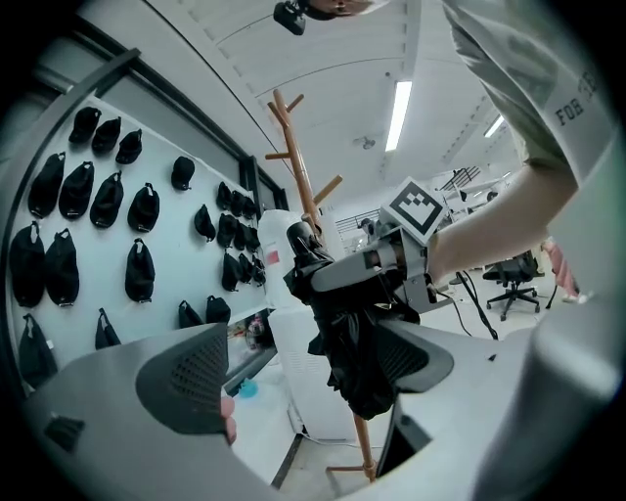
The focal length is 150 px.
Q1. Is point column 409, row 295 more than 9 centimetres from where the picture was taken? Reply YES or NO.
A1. YES.

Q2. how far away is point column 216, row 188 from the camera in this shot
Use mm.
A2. 1026 millimetres.

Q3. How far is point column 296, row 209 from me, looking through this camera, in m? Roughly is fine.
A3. 2.44 metres.

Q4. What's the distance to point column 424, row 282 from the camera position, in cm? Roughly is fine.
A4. 15 centimetres.

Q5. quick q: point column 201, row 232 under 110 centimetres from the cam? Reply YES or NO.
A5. YES.

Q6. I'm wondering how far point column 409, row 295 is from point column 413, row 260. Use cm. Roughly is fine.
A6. 5 centimetres.

